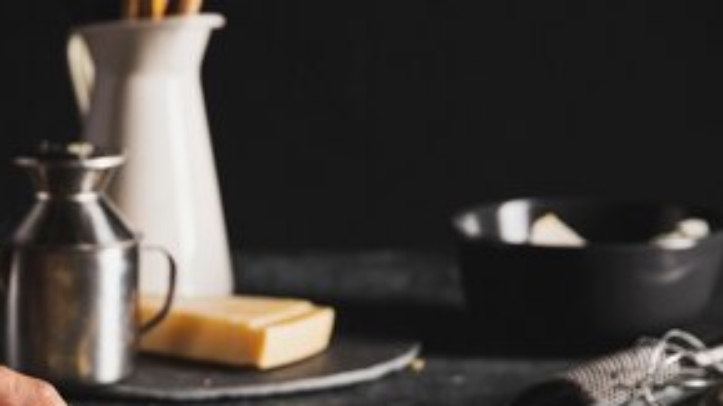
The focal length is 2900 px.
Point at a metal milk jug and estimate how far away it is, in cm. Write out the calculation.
Position in the image: (63, 270)
Edge pixels: (33, 155), (95, 384)
Span in the image = √((95 − 33)² + (384 − 155)²) = 237 px
Real span ≈ 13.9 cm
Depth = focal length × real span / span in the image = 2900 × 13.9 / 237 = 170.1 cm
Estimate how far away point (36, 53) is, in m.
2.257
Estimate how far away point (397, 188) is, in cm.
229.5
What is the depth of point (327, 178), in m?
2.291
